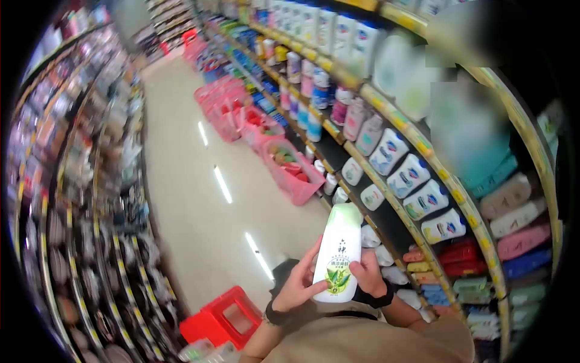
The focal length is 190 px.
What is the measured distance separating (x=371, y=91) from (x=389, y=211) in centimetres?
65.8

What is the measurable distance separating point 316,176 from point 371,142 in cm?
60.8

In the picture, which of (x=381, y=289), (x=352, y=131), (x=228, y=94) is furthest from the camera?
(x=228, y=94)

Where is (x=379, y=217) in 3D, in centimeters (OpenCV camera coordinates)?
(48.9, 21.5, 89.1)

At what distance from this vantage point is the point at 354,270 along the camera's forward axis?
235mm

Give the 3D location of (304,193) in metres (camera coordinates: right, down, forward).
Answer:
(0.116, 0.115, 1.303)

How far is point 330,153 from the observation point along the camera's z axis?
103.8cm

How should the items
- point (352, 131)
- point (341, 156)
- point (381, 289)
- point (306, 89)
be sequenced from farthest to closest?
point (341, 156) > point (306, 89) > point (352, 131) > point (381, 289)

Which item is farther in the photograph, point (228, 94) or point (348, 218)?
point (228, 94)

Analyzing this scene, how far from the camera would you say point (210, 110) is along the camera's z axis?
1.518 m

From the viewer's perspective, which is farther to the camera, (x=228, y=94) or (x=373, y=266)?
(x=228, y=94)

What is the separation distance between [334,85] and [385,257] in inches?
36.99

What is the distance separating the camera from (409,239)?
814 mm

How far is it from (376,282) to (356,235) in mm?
99

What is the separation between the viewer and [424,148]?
1.306 feet

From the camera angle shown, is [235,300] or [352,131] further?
[235,300]

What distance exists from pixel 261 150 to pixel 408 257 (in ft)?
4.024

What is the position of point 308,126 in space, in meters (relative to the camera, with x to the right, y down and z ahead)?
(0.121, -0.304, 1.078)

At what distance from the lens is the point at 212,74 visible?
74.39 inches

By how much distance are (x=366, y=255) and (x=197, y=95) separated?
1966 millimetres

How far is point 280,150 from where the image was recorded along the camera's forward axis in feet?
4.189

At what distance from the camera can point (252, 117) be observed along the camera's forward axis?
1.456 metres

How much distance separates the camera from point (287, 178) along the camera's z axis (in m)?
1.219
